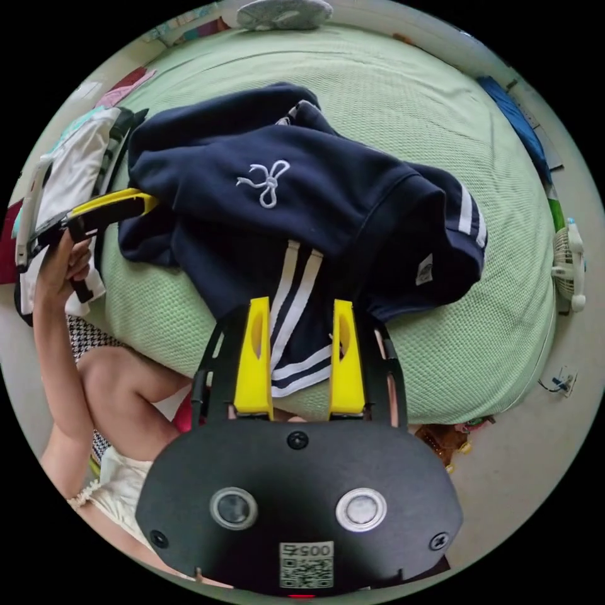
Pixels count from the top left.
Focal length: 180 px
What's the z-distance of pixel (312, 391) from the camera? The camera is separated from pixel (312, 391) by 183 mm.
